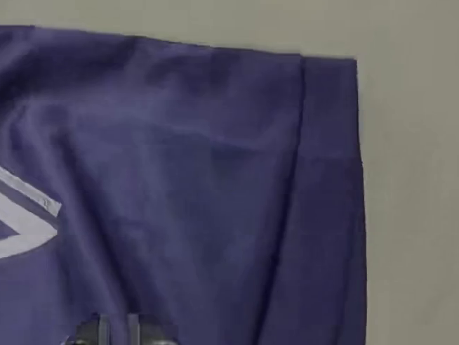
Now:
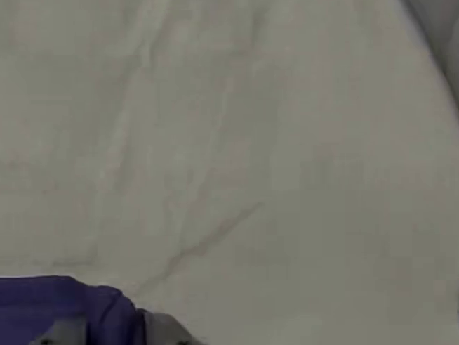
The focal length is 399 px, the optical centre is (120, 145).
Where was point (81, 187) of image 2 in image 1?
[243, 23]
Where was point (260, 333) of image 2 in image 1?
[384, 115]
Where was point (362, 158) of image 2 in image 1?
[439, 37]
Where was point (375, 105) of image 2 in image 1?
[445, 12]
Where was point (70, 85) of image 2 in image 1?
out of view
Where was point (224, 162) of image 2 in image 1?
[344, 22]
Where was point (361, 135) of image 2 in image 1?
[437, 25]
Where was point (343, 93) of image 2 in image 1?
[422, 2]
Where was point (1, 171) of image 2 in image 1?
[180, 11]
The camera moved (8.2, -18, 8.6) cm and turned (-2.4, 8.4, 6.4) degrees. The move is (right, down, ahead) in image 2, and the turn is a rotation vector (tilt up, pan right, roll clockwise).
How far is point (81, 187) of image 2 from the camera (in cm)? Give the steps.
In image 1: (243, 23)
Lens distortion: too large to triangulate
Depth by eye: about 29.8 cm
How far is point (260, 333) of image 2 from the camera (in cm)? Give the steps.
In image 1: (384, 115)
Lens distortion: too large to triangulate
Depth by eye: about 22.8 cm
